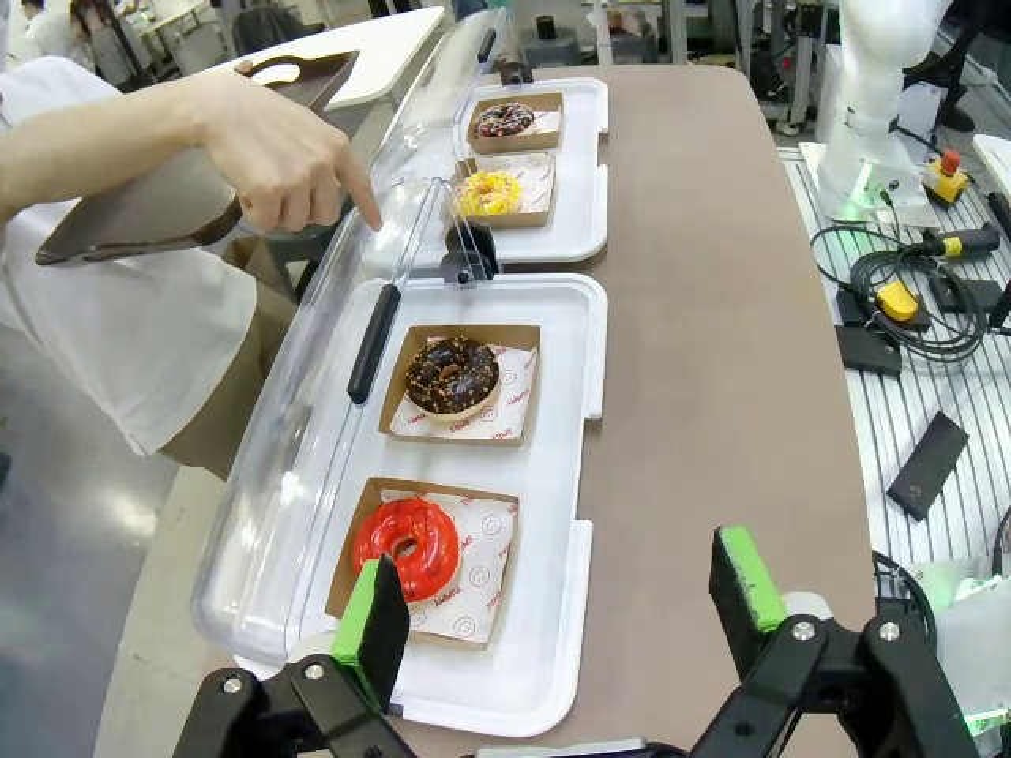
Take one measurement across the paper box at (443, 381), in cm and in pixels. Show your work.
Actual size: about 14.3 cm
Edges: (391, 379), (536, 386)
Apparent size = sqrt((536 - 391)^2 + (386 - 379)^2) = 145 px
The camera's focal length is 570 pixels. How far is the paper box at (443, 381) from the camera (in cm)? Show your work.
Distance from the camera = focal length * actual size / apparent size = 570 * 14.3 / 145 = 56.2 cm
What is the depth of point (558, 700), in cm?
38.5
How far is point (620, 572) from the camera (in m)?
0.456
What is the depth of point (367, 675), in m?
0.103
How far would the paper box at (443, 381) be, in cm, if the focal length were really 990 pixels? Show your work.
Distance from the camera = focal length * actual size / apparent size = 990 * 14.3 / 145 = 97.6 cm
